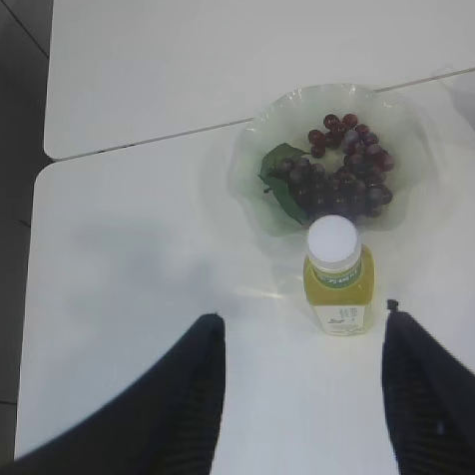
> How far ahead of the fingertips, along the approach axis, is the bottle, in cm?
22 centimeters
> Looking at the image, does the bottle sit to the right of the end effector?
yes
